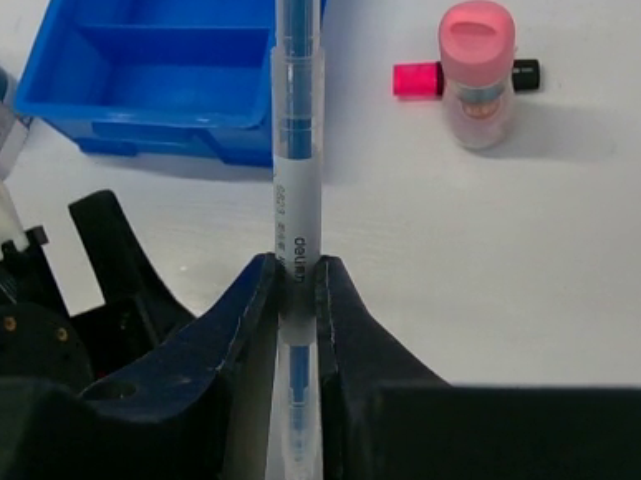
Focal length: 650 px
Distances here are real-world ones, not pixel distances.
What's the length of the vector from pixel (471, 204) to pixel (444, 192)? 2.0 cm
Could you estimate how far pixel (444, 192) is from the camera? 45.6 cm
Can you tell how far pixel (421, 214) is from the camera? 45.5 cm
